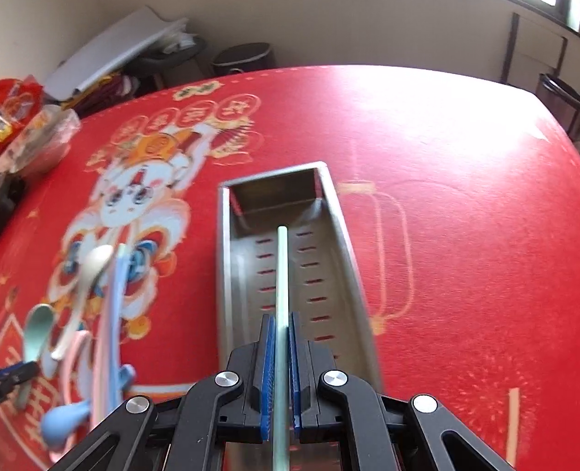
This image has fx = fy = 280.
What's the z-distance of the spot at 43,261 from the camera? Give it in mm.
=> 297 mm.
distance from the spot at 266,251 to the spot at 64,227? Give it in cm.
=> 32.5 cm.
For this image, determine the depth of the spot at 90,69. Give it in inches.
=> 26.3 in.
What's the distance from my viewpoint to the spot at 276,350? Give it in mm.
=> 104 mm.
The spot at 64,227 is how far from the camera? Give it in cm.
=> 32.7 cm.
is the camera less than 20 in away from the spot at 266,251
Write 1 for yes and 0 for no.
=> 1
